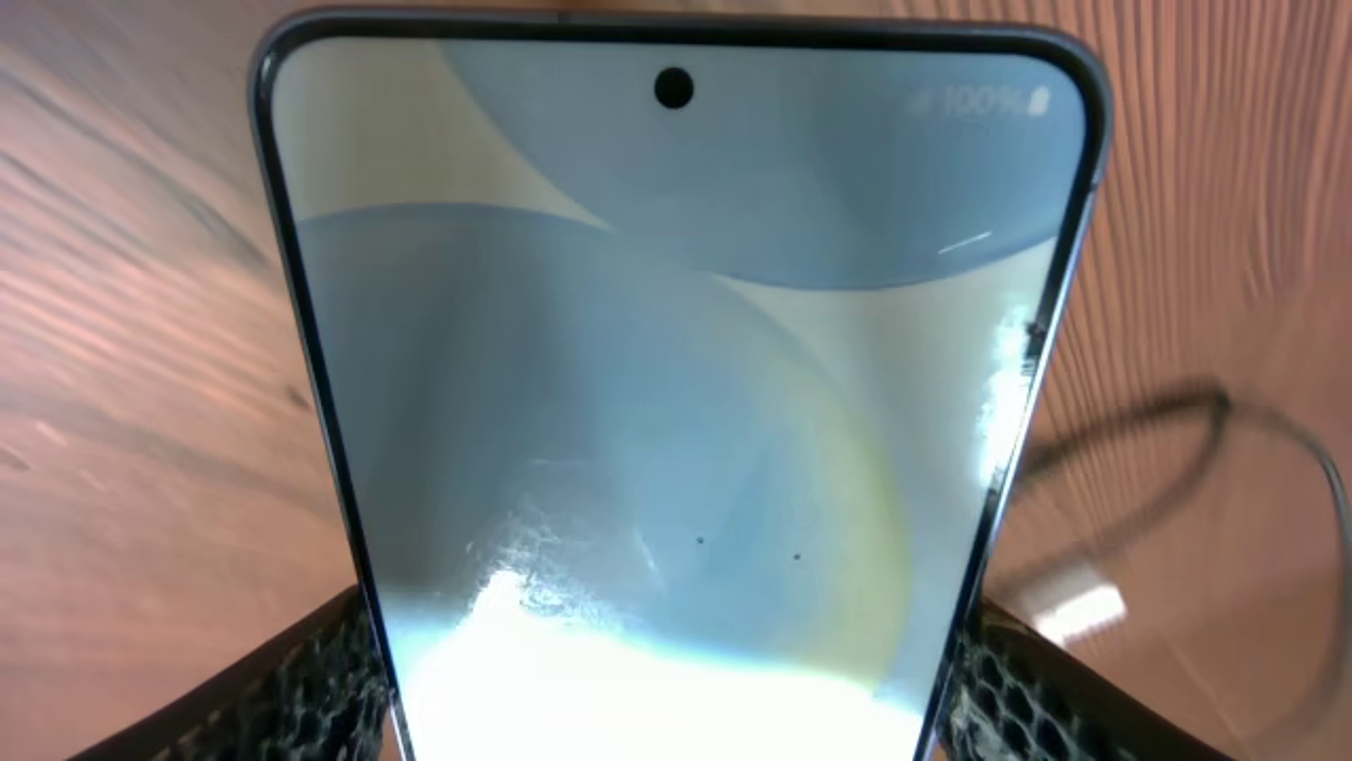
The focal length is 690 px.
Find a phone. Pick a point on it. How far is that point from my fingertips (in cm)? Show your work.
Where the fingertips would meet: at (671, 624), depth ≈ 9.5 cm
Phone: at (683, 242), depth ≈ 6.7 cm
Ahead = object depth - fingertip depth = 6.7 - 9.5 = -2.8 cm
Right of the fingertips ≈ 0.1 cm
Down from the fingertips ≈ -4.7 cm
Straight-line distance = sqrt(ahead^2 + right^2 + down^2) = sqrt((-2.8)^2 + 0.1^2 + (-4.7)^2) = 5.5 cm
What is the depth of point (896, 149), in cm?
6.2
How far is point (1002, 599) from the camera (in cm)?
46.2
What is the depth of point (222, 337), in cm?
15.3
